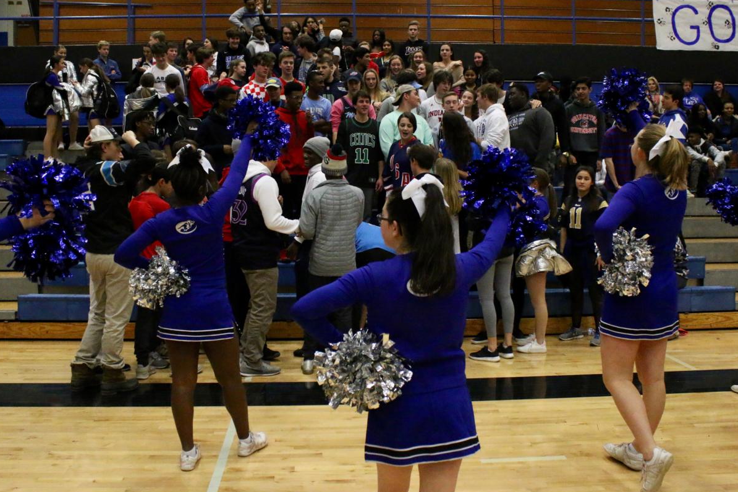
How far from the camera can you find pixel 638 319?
11.4ft

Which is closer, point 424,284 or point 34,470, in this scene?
point 424,284

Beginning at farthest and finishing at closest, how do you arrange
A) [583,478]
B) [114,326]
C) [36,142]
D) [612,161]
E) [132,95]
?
[36,142] → [132,95] → [612,161] → [114,326] → [583,478]

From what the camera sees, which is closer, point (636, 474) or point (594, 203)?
point (636, 474)

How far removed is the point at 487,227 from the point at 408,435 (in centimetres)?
78

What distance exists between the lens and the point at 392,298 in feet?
7.23

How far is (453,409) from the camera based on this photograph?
7.43ft

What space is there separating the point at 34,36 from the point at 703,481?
14037mm

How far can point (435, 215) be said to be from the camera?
2.18 m

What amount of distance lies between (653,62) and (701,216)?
336cm

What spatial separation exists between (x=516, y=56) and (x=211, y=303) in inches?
328

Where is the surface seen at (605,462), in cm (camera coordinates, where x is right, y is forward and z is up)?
(117, 397, -108)

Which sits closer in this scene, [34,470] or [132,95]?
[34,470]

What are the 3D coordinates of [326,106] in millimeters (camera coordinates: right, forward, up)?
(-397, 7270, 1295)

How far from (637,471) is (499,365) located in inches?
75.5

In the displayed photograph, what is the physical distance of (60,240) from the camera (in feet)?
7.73

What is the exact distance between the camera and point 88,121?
8.96 m

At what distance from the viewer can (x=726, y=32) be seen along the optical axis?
11.3 meters

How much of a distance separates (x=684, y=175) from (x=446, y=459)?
1782mm

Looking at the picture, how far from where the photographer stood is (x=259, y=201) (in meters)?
4.94

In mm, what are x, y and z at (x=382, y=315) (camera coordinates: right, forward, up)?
(37, 2241, -196)

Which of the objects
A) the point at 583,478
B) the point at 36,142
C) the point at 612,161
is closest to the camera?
the point at 583,478

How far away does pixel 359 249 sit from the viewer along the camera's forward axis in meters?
5.22
